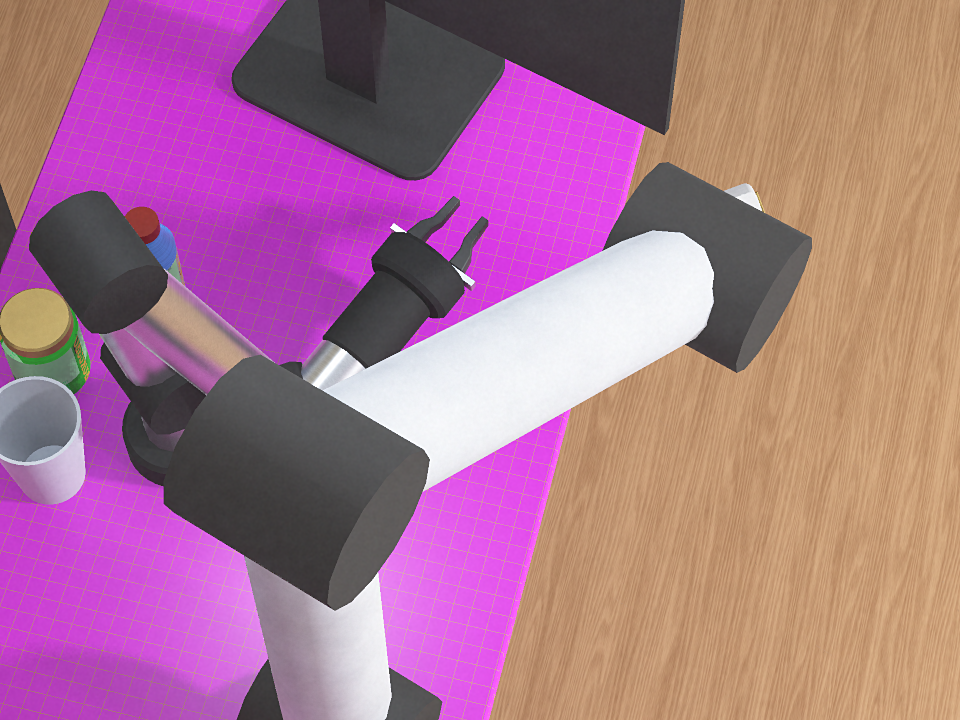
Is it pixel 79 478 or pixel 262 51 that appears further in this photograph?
pixel 262 51

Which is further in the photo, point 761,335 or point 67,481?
point 67,481

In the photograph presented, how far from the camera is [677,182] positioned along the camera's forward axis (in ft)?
5.394

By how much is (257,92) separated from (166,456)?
0.393 metres

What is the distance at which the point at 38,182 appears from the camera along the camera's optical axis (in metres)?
2.124

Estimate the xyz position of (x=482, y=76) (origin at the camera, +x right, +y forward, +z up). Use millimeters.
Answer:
(2, 2166, 266)

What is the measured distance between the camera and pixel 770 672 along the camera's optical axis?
280.8 centimetres

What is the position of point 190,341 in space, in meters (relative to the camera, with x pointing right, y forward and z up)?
(-0.222, 1.769, 0.014)

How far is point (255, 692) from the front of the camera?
174.4 centimetres

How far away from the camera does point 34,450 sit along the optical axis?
199.1 centimetres

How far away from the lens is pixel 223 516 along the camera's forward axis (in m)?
1.357

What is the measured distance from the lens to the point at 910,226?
122.10 inches

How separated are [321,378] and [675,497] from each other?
106.5cm

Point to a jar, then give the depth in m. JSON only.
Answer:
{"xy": [44, 338], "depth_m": 1.939}

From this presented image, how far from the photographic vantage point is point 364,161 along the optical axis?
2134 millimetres

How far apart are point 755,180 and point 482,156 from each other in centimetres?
106.8

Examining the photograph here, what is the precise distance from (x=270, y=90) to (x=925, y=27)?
4.548 feet

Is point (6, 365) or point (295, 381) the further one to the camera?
point (6, 365)
